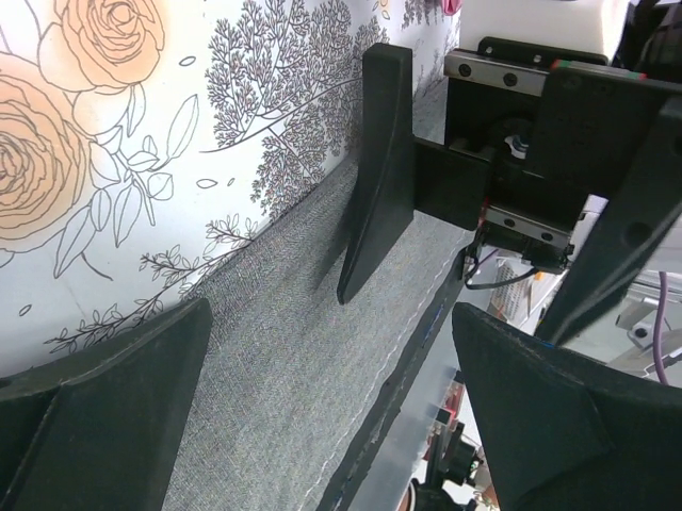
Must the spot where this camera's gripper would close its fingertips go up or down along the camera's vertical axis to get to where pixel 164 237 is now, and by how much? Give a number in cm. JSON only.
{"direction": "up", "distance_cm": 2.5}

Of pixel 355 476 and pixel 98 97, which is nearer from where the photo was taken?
pixel 98 97

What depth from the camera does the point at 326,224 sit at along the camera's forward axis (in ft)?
0.702

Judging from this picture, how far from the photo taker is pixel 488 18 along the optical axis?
0.171m

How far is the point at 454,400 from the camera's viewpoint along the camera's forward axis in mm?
984

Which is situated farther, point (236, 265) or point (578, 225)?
point (578, 225)

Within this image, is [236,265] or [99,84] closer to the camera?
[99,84]

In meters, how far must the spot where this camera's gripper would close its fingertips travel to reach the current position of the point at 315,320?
0.088

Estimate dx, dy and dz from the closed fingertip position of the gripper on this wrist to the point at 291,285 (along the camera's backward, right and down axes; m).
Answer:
(-0.052, -0.018, -0.005)

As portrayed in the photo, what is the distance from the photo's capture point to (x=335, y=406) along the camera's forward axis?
306 mm

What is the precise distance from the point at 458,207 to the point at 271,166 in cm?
11.5

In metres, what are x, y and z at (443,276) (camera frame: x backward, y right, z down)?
(-0.491, 0.130, 0.020)

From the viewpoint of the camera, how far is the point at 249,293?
0.573ft

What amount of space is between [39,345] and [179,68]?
0.272ft

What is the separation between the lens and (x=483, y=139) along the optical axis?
8.25 inches

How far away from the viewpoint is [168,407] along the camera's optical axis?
11.6cm

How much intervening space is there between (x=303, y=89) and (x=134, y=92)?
2.97 inches

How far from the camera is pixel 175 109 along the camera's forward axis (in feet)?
0.392

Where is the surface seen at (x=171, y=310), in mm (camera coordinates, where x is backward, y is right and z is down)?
(-131, -51, 16)

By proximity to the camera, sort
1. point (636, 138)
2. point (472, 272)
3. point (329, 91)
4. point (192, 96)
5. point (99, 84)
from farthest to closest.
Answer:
1. point (472, 272)
2. point (329, 91)
3. point (636, 138)
4. point (192, 96)
5. point (99, 84)

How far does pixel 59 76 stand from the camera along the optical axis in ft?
0.301

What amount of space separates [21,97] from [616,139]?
18.6 cm

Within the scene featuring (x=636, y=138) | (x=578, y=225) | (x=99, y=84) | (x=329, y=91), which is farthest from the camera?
(x=578, y=225)

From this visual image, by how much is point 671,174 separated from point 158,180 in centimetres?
16.3

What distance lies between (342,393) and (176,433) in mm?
201

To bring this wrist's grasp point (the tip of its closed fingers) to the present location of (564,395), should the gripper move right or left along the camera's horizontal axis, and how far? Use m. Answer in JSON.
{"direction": "right", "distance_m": 0.045}

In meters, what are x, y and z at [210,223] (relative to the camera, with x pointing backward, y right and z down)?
(-0.145, -0.042, -0.013)
